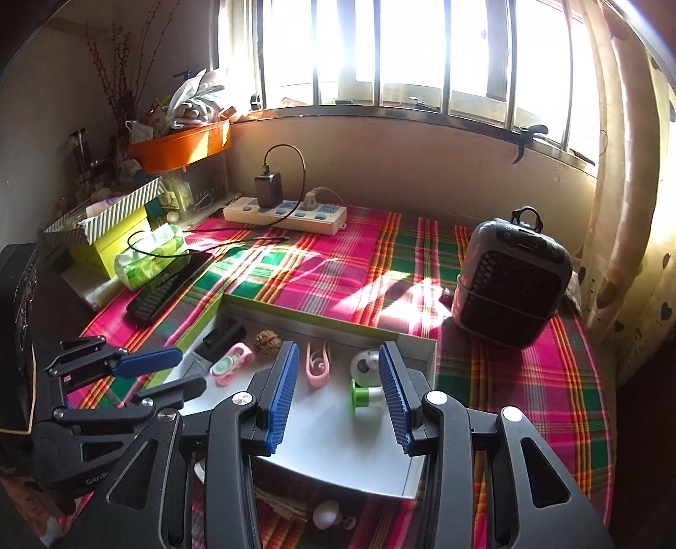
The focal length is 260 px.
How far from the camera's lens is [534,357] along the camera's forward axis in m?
0.24

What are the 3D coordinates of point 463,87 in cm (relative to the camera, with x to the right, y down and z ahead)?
(27.8, -43.0, 39.8)

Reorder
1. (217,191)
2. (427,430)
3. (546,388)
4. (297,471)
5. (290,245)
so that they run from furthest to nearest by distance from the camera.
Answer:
1. (217,191)
2. (290,245)
3. (546,388)
4. (297,471)
5. (427,430)

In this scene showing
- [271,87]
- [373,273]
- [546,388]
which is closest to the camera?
[546,388]

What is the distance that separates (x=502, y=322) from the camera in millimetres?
229

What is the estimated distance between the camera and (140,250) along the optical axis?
33.9cm

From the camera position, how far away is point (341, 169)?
0.54 meters

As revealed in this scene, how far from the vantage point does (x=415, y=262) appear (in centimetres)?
38.6

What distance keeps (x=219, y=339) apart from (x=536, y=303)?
1.053ft

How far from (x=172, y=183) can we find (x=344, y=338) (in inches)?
21.03

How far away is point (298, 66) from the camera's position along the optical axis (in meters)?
0.44

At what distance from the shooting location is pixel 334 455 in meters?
0.18

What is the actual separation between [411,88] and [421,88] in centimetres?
2.1

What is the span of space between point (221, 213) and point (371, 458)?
56.2cm

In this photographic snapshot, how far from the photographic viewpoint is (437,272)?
1.199ft

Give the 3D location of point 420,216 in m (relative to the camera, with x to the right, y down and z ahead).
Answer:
(0.184, -0.146, 0.534)

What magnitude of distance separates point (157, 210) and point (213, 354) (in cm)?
52.4

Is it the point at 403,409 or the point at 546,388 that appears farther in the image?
the point at 546,388

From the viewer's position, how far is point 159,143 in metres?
0.39

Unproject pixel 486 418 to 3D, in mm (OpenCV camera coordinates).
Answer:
(51, 46, 69)

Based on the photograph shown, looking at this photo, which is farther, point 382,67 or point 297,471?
point 382,67

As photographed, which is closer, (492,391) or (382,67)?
(492,391)

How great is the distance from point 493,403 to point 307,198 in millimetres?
434
